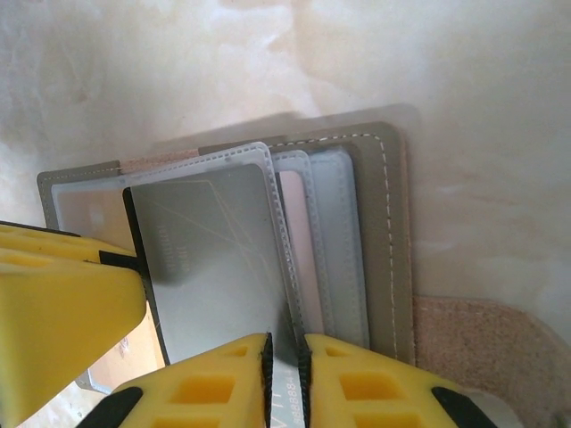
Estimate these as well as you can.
<question>Is the point at (x=85, y=91) located more distant from the camera compared to the point at (x=454, y=66)?</question>
<answer>yep</answer>
<question>How far from the camera would you say the point at (x=362, y=152) is?</question>
<answer>approx. 0.082 m</answer>
<question>Of the point at (x=464, y=378) and the point at (x=188, y=59), which has the smaller depth?</question>
<answer>the point at (x=464, y=378)</answer>
<question>Depth estimate for the point at (x=281, y=377), please.</question>
<answer>approx. 0.100 m</answer>
